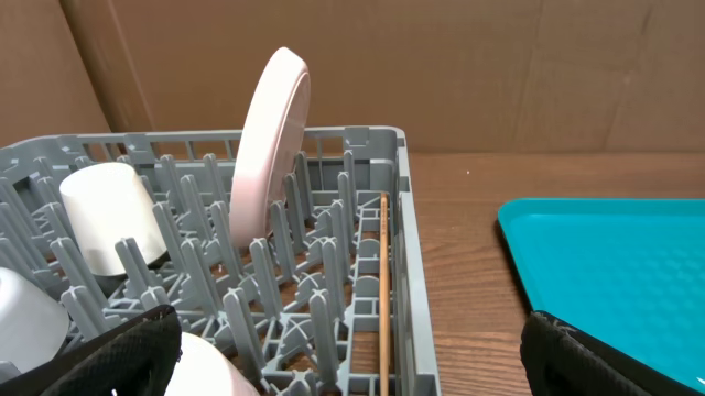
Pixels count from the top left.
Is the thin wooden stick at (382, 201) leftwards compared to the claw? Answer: No.
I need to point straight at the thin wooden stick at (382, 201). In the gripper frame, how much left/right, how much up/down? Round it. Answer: Shift 3 cm to the right and 12 cm down.
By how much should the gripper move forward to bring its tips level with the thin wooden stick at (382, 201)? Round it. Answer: 31 cm more.
